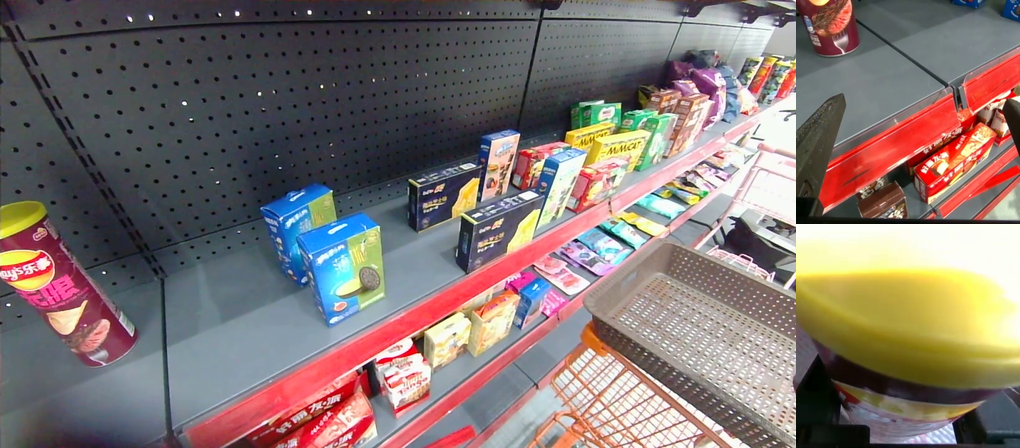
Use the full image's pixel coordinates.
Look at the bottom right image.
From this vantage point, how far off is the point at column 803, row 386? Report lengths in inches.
Approx. 3.1 inches.
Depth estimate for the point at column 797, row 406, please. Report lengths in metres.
Approx. 0.071 metres.
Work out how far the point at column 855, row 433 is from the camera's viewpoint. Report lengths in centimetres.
Approx. 6.5 centimetres.
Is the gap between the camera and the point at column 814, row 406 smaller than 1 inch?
No.
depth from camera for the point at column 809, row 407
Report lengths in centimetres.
Approx. 7.1 centimetres.
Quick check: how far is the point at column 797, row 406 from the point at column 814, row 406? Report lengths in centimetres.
Approx. 0.6 centimetres.
